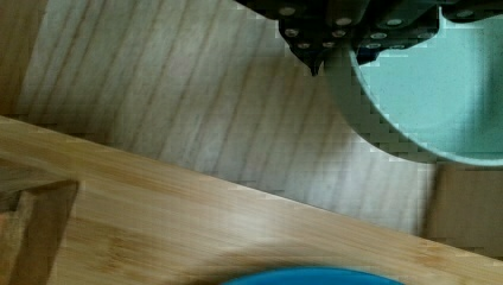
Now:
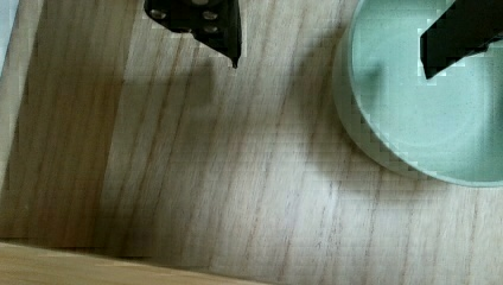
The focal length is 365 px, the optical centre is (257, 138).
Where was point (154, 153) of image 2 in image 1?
[64, 72]
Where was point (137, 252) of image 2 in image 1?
hidden
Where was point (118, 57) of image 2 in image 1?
out of view
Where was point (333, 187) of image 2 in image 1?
[198, 118]
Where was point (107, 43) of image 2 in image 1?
out of view
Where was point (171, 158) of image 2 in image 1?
[77, 78]
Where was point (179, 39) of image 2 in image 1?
out of view
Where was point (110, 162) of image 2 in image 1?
[29, 73]
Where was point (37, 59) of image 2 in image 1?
out of view
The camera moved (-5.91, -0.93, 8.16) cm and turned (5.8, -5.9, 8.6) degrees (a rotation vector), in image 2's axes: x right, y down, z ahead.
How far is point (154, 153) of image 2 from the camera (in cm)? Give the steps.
Match in image 1: (64, 72)
Lens distortion: small
Corrected for the turn = (64, 72) rotated by (-5.8, 5.9, -8.6) degrees = (107, 137)
Disparity in x = 107 − 154 = -47 px
Pixels from centre = 107 − 257 = -150 px
Depth = (focal length × move right − pixels from centre × move ahead) / disparity = (365 × (-5.91) − (-150) × 8.16) / (-47) = (-2157.15 − (-1224)) / (-47) = -933.15 / (-47) = 19.9 cm
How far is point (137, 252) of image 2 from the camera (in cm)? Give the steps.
Match in image 1: hidden, so can't triangulate
Depth by eye ≈ 19.6 cm
